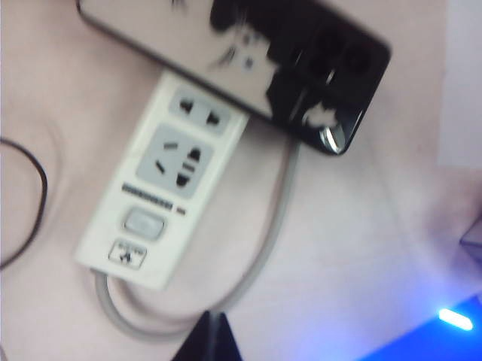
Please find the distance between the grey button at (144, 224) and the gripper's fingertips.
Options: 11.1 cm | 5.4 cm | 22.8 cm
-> 11.1 cm
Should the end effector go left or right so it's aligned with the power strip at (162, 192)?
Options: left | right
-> left
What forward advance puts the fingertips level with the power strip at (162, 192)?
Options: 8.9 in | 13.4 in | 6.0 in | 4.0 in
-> 4.0 in
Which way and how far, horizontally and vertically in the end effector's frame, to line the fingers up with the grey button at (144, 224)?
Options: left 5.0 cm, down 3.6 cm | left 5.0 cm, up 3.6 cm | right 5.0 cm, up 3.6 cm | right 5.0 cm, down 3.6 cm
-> left 5.0 cm, down 3.6 cm
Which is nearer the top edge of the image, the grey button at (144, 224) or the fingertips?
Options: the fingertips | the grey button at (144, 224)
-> the grey button at (144, 224)
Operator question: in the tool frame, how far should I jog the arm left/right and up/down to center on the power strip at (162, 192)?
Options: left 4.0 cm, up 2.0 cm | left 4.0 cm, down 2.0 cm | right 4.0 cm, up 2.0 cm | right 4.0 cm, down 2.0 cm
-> left 4.0 cm, down 2.0 cm
